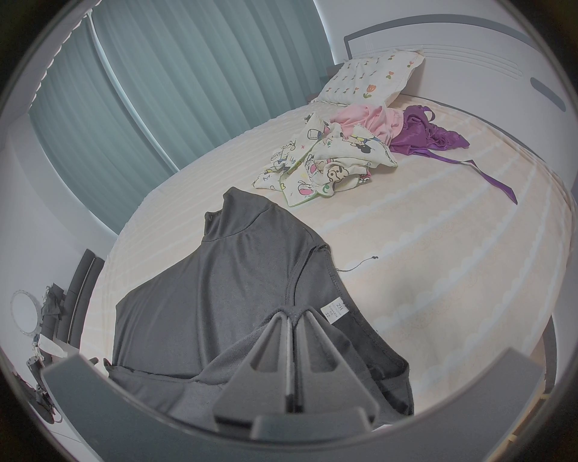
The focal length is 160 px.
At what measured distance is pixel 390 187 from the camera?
246mm

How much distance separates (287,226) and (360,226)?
0.12 metres

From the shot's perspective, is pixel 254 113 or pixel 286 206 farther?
pixel 254 113

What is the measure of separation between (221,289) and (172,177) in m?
1.26

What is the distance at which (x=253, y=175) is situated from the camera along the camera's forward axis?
0.44 metres

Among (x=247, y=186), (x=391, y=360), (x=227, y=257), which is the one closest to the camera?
(x=391, y=360)

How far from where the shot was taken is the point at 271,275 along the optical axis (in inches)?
8.64

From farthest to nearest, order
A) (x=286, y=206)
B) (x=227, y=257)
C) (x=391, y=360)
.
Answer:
(x=286, y=206)
(x=227, y=257)
(x=391, y=360)

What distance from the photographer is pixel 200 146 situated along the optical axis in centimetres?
122.7

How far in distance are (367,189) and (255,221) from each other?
218mm

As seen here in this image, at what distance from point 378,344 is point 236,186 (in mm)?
466

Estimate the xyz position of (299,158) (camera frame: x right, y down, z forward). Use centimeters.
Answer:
(2.4, -15.9, 32.0)

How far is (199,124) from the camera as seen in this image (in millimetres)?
1097

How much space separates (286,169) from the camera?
1.096 ft

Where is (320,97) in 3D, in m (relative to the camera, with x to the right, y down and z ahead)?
(0.217, -0.913, 0.856)

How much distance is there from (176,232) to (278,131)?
63.2cm

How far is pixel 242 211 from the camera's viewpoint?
32.5 cm

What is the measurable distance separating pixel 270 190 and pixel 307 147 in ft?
0.42

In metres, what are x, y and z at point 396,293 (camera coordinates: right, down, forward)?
(0.125, 0.072, 0.151)

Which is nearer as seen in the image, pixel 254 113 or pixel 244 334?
pixel 244 334

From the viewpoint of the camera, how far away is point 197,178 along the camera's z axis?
0.68 m

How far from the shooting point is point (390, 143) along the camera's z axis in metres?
0.30

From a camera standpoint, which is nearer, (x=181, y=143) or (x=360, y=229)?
(x=360, y=229)
